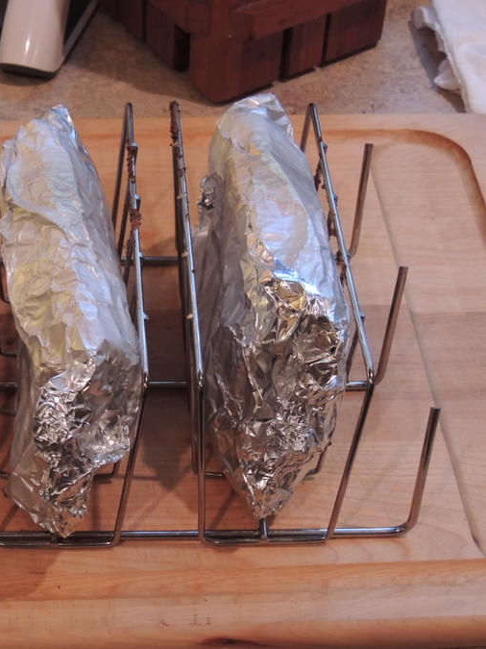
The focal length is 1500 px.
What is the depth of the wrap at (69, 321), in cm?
72.9
